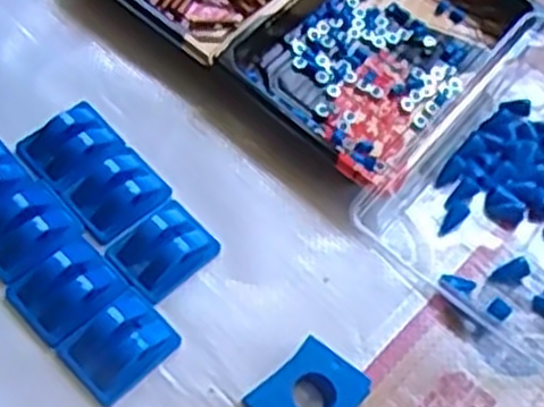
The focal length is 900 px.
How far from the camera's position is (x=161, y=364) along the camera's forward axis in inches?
15.25

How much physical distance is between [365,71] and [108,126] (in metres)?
0.142

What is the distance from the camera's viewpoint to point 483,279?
0.437 meters

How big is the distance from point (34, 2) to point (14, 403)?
8.68 inches

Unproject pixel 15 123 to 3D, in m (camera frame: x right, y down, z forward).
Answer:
(-0.127, -0.040, 0.431)

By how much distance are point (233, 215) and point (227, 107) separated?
64 mm

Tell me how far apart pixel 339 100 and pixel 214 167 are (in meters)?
0.079

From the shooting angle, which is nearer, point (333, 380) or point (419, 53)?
point (333, 380)

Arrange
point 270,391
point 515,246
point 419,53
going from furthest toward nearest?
point 419,53 > point 515,246 > point 270,391

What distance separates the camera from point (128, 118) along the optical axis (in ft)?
1.482

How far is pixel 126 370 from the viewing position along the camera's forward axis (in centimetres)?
37.2

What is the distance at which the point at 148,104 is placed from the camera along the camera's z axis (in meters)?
0.456

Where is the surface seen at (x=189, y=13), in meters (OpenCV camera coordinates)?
(-0.046, -0.105, 0.488)

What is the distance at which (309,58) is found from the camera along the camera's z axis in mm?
478

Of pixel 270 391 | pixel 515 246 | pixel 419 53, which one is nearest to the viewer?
pixel 270 391

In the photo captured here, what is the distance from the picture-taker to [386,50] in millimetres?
492

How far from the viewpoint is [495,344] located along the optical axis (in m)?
0.419

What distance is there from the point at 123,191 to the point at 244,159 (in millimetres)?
67

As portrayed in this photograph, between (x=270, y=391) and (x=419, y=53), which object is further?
(x=419, y=53)

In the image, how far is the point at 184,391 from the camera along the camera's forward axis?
384 mm

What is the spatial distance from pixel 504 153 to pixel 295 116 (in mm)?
105

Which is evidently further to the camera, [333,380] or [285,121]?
[285,121]

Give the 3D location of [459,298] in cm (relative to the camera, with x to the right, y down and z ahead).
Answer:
(8.4, 4.2, 42.4)
